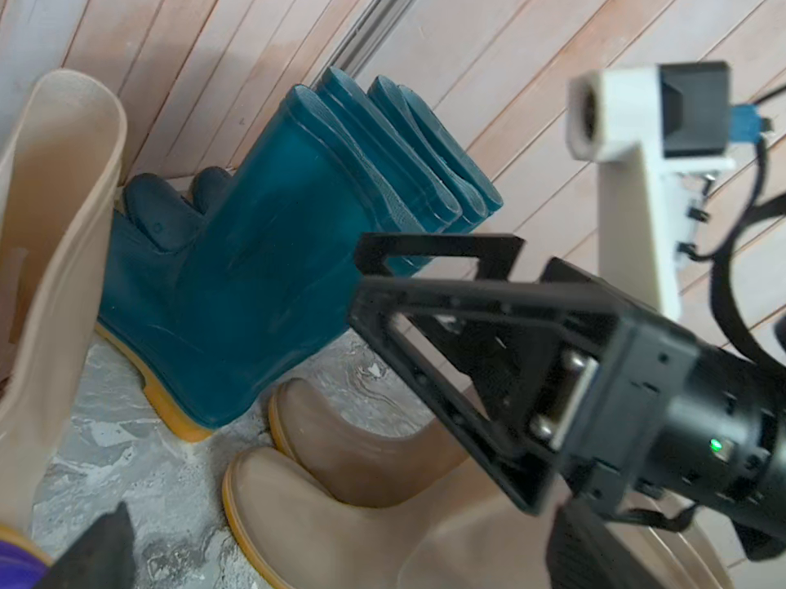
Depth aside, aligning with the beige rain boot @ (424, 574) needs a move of 6.0 centimeters to the right and 30.9 centimeters down.
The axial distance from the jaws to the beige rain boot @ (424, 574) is 18.3 centimeters.
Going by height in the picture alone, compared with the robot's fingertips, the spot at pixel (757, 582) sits lower.
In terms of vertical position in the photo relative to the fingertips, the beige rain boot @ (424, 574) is further down.
